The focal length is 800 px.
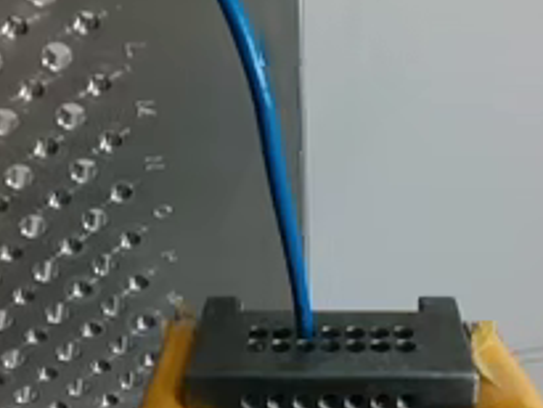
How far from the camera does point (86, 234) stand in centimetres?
27.9

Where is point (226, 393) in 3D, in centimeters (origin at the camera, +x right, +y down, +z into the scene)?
(-0.6, 2.6, 11.1)

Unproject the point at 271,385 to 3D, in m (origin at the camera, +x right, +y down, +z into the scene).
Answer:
(0.000, 0.025, 0.109)

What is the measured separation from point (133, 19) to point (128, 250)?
0.279ft

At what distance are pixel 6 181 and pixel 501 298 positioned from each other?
106.6 centimetres

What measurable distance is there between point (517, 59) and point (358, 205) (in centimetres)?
27.4

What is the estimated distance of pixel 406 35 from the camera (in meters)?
0.942

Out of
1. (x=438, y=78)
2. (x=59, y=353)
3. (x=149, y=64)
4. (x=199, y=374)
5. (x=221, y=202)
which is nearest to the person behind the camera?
(x=199, y=374)

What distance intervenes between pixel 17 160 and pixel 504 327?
1.116 metres

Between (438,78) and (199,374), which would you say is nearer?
(199,374)

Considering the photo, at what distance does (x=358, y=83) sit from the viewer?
0.969m

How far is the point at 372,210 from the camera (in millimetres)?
1074

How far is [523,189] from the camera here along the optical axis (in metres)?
1.096

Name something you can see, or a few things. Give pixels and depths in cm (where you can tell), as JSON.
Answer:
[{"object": "cable", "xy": [263, 96]}, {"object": "black connector block", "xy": [335, 361], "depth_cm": 11.1}]

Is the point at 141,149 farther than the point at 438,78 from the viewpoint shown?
No

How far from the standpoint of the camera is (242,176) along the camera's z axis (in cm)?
27.4

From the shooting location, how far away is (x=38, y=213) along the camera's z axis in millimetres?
273

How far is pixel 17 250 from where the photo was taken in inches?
11.15
